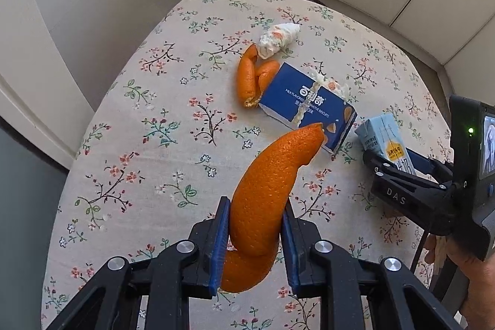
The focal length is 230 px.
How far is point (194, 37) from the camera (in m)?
0.275
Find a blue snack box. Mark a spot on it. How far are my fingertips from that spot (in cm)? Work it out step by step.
Where the fingertips would meet: at (255, 207), depth ≈ 13.1 cm
Blue snack box: at (294, 98), depth ≈ 23.6 cm
Ahead = object depth - fingertip depth = 23.6 - 13.1 = 10.5 cm
Right of the fingertips ≈ 4.1 cm
Down from the fingertips ≈ -8.7 cm
Distance = √(ahead² + right² + down²) = √(10.5² + 4.1² + (-8.7)²) = 14.2 cm
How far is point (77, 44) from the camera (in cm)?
25.9
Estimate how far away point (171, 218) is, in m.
0.189
